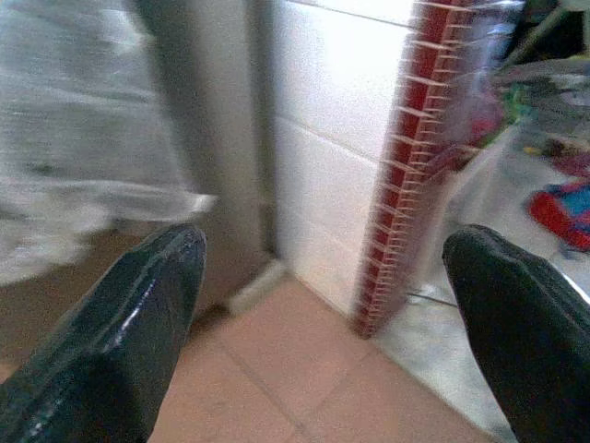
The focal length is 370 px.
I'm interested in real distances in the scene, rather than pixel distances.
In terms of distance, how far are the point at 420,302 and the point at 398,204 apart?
44.6cm

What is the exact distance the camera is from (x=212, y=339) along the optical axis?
0.920m

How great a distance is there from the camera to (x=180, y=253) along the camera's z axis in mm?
83

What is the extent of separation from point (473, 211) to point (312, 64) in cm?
80.8

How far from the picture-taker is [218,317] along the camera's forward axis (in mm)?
966

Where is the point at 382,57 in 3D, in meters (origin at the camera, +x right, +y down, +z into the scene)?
(0.130, -0.239, 0.563)

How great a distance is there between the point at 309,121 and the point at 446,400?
663 millimetres

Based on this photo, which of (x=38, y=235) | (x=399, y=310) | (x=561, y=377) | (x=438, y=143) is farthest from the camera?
(x=399, y=310)

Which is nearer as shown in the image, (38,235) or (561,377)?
(561,377)

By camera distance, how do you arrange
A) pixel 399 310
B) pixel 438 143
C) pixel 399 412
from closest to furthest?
pixel 438 143 < pixel 399 412 < pixel 399 310

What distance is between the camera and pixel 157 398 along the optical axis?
0.072 meters

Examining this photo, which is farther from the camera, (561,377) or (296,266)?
(296,266)

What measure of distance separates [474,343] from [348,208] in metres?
0.691

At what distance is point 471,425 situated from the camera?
2.550ft

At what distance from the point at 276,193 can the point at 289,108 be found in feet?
0.789

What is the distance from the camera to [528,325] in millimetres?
69

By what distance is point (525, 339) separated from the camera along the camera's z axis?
0.069 meters

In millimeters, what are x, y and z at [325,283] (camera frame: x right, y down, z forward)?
(78, 172, 959)

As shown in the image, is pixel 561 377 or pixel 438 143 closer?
pixel 561 377

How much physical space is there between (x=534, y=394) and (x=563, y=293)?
0.019 m

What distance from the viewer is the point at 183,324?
86 mm

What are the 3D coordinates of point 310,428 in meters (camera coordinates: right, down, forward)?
(0.031, 0.443, 0.779)

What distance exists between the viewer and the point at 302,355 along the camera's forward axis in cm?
88.4
